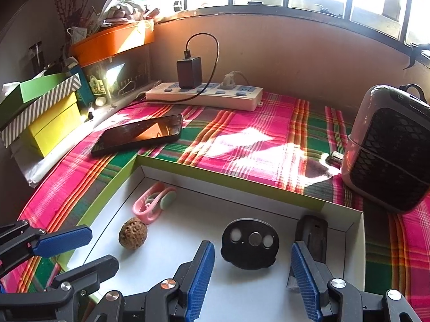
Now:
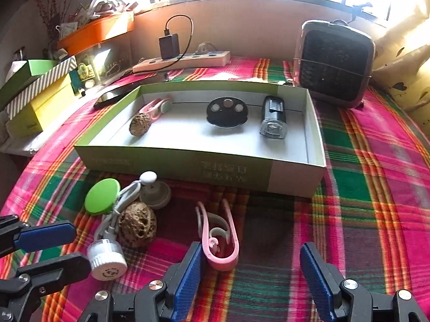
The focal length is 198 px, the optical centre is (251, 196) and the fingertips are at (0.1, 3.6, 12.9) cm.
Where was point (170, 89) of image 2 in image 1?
[176, 171]
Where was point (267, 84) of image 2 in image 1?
[310, 196]
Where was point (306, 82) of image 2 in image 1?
[360, 178]
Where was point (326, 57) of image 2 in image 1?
[393, 151]
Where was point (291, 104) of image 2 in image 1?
[335, 223]
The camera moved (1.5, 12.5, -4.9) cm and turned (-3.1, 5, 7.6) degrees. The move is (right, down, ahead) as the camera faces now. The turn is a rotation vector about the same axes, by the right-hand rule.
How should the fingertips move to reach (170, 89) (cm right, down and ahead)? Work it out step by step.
Match in image 1: (176, 171)
Lens distortion: too large to triangulate
Depth ≈ 23.0 cm
Right of the camera ≈ -11.2 cm
Down from the camera ≈ -14.9 cm
Offset = (right, down, depth) - fingertips = (-11.2, -14.9, 23.0) - (0.1, 3.6, 12.9) = (-11.3, -18.5, 10.1) cm
Between the fingers? no
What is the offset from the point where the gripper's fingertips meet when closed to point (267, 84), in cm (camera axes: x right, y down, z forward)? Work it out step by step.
Match in image 1: (310, 196)
Lens distortion: too large to triangulate
Depth ≈ 21.6 cm
Right of the camera ≈ 2.0 cm
Down from the camera ≈ -13.7 cm
Offset = (right, down, depth) - fingertips = (2.0, -13.7, 21.6) - (0.1, 3.6, 12.9) = (1.9, -17.3, 8.7) cm
Between the fingers? no
